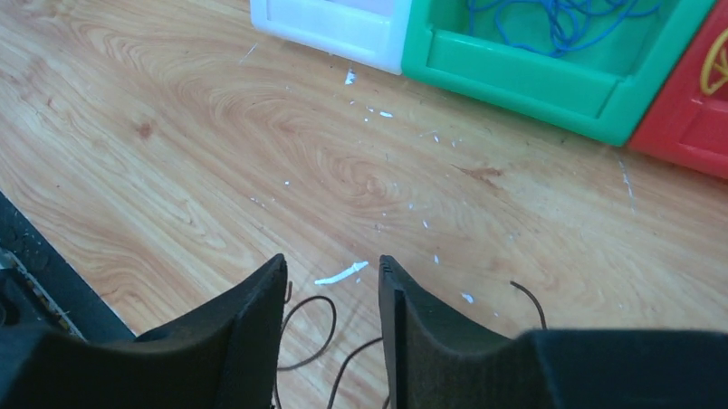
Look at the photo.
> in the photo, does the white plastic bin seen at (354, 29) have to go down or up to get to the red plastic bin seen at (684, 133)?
down
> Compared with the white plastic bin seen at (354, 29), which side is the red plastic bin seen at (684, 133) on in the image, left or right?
right
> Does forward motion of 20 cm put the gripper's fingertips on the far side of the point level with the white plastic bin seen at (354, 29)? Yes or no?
yes
